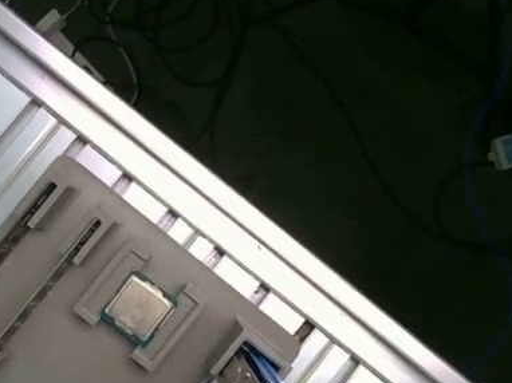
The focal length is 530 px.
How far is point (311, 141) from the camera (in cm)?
119.8
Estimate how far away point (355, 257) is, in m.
1.20
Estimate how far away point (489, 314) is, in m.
1.21
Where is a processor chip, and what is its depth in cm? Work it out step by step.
Location: (141, 307)
Edges: (122, 331), (156, 286)
Apparent size = sqrt((156 - 122)**2 + (331 - 286)**2) = 56 px
Real size ~ 3.6 cm
Distance from the camera = focal length * real size / apparent size = 530 * 3.6 / 56 = 34.1 cm
